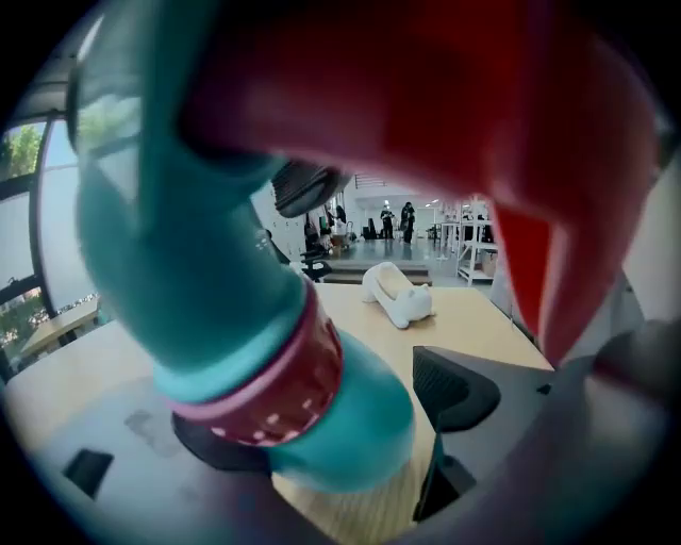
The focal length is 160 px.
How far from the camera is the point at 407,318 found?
0.864 ft

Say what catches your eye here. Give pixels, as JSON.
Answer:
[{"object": "bottle", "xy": [212, 286]}]

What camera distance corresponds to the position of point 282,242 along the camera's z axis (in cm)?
240.7

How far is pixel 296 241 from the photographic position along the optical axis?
276.0 cm

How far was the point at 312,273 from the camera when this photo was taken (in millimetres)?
1968
